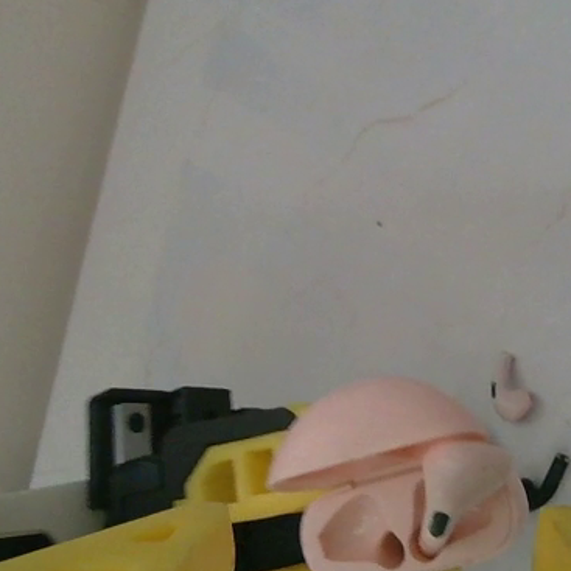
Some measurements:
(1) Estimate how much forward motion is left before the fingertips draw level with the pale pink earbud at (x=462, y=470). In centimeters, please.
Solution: 2cm.
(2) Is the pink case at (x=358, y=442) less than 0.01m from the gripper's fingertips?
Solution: No.
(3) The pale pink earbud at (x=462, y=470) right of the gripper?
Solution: Yes.
